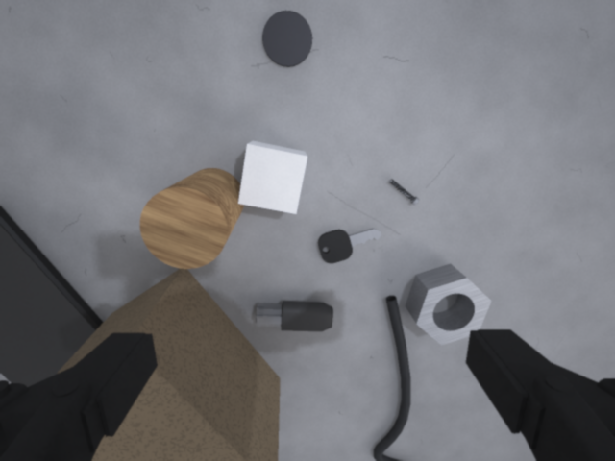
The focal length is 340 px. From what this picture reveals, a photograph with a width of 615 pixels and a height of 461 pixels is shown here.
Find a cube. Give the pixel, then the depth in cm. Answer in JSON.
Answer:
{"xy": [272, 177], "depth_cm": 15.9}

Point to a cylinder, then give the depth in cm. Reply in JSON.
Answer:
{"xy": [192, 218], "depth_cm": 13.3}

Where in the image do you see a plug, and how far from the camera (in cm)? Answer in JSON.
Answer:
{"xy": [295, 316], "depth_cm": 20.1}

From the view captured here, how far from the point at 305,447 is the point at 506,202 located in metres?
0.214

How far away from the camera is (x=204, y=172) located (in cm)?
16.7

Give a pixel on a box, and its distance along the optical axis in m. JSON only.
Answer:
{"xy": [192, 382], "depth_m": 0.148}

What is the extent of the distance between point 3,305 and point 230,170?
14.9cm

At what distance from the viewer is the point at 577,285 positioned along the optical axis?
21.9cm

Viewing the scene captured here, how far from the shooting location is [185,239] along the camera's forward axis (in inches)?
5.31

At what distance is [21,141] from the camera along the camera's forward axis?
175 mm

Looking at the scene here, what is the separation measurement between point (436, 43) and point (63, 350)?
0.879 feet

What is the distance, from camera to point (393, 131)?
18.3 centimetres

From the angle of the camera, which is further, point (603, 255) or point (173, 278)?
point (603, 255)

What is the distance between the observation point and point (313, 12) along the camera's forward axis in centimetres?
16.5

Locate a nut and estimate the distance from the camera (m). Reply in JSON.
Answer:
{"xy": [456, 314], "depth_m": 0.210}

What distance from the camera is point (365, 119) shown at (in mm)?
181

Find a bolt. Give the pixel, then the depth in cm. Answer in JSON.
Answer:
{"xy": [405, 192], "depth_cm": 19.0}

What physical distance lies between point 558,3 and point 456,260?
14.1 centimetres

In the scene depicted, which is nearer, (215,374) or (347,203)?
(215,374)

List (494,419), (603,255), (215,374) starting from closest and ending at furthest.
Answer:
1. (215,374)
2. (603,255)
3. (494,419)

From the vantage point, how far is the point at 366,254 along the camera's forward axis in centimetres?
20.4

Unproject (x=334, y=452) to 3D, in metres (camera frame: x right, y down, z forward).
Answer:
(0.020, 0.162, 0.250)

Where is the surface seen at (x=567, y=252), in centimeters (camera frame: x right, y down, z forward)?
(16.0, 1.3, 21.1)
